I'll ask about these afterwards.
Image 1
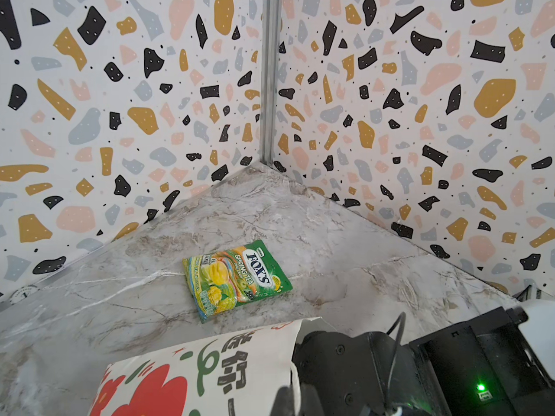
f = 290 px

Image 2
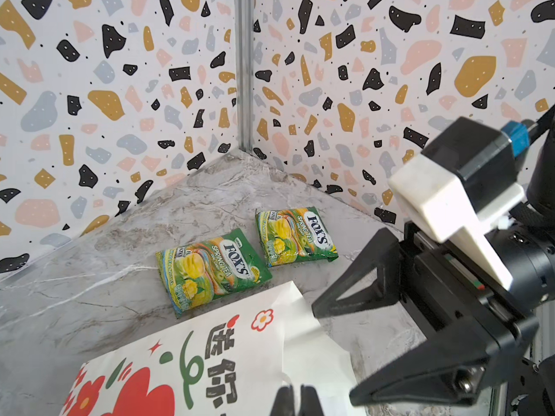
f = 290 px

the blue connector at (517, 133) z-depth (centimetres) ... 12.2
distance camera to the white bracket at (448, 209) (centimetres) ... 12.5
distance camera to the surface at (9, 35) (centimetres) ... 42.6
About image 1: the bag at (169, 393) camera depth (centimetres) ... 19.9
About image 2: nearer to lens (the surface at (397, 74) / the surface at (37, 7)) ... surface at (37, 7)
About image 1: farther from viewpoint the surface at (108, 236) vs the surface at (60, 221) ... surface at (108, 236)
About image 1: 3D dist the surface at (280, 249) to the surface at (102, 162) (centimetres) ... 35.6
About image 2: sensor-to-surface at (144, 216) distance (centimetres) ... 61.7
